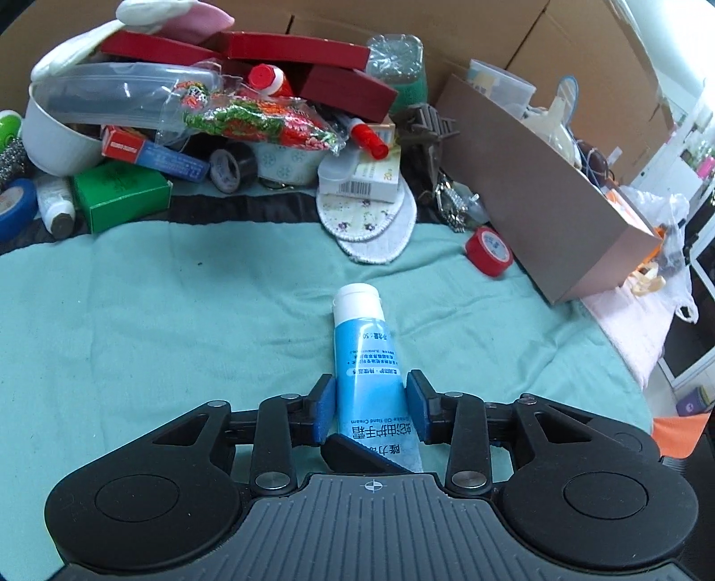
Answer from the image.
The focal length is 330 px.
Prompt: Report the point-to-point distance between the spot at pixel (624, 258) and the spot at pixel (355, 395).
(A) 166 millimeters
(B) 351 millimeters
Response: (B) 351 millimeters

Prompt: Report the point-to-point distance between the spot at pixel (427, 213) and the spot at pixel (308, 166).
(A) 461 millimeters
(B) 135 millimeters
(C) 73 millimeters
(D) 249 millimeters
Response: (B) 135 millimeters

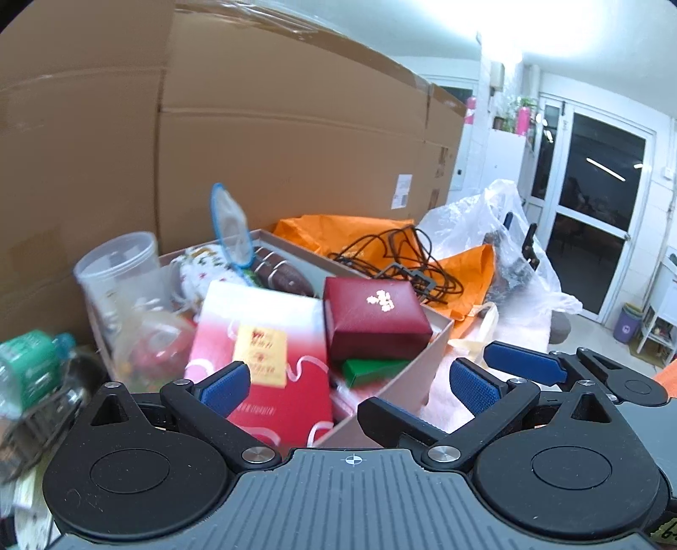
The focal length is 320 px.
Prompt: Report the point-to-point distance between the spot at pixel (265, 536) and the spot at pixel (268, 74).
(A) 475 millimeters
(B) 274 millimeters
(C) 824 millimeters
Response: (A) 475 millimeters

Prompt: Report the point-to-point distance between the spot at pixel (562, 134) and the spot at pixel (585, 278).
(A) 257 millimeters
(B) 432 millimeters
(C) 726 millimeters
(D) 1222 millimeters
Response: (D) 1222 millimeters

